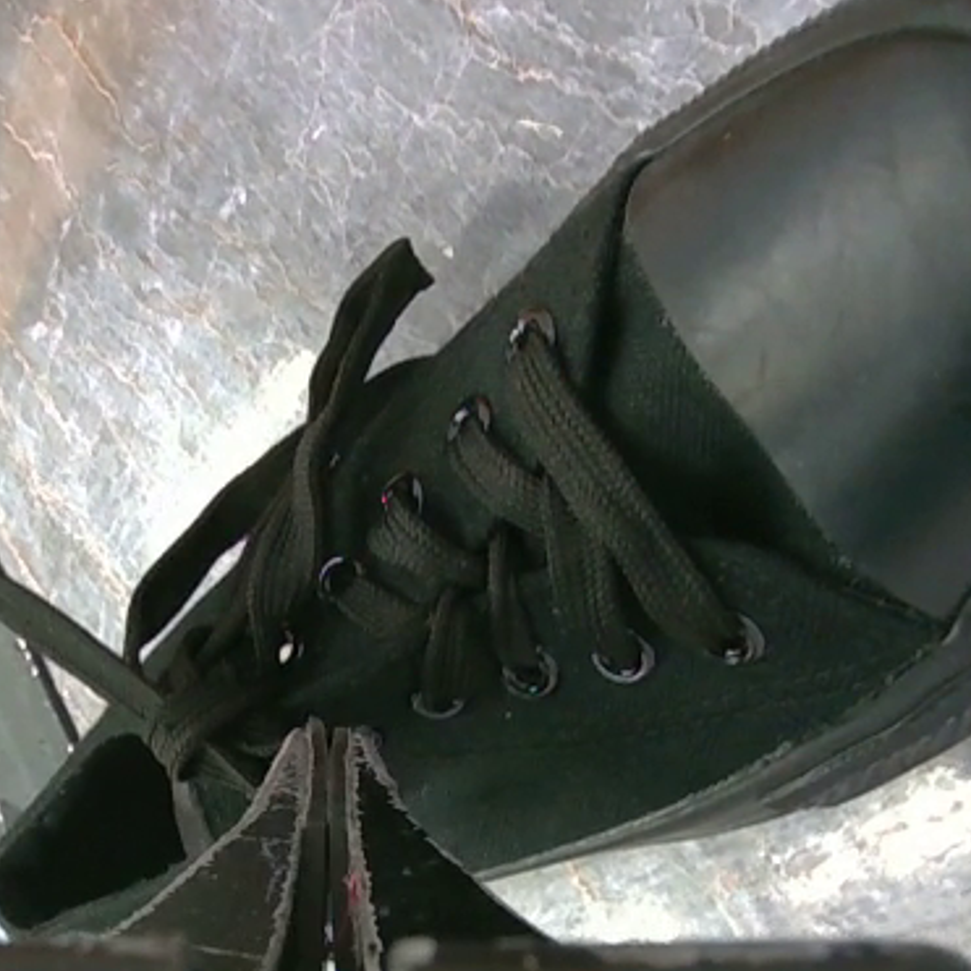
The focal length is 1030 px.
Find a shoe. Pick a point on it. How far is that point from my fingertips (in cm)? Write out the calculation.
Where the fingertips would meet: at (332, 758), depth ≈ 14.9 cm
Shoe: at (807, 448), depth ≈ 11.2 cm
Ahead = object depth - fingertip depth = 11.2 - 14.9 = -3.7 cm
Right of the fingertips ≈ 5.2 cm
Down from the fingertips ≈ -3.9 cm
Straight-line distance = sqrt(ahead^2 + right^2 + down^2) = sqrt((-3.7)^2 + 5.2^2 + (-3.9)^2) = 7.5 cm
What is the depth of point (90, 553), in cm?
32.1
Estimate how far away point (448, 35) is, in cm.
18.8
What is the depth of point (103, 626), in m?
0.32
